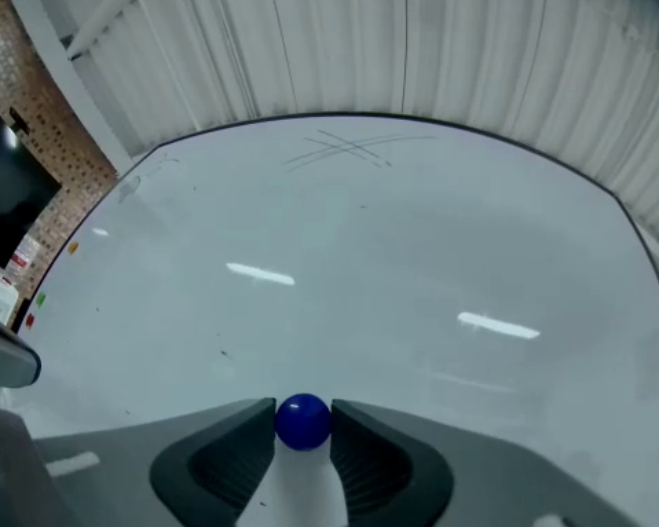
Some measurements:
real distance point (x=273, y=178) to the whiteboard at pixel (x=387, y=262):
179mm
real distance point (x=191, y=241) to point (x=301, y=175):
148mm
real distance point (x=409, y=335) to point (x=218, y=354):
129mm
real distance point (x=131, y=194) to point (x=208, y=352):
422mm
point (x=131, y=194) vs point (x=273, y=178) depth delta:
61mm
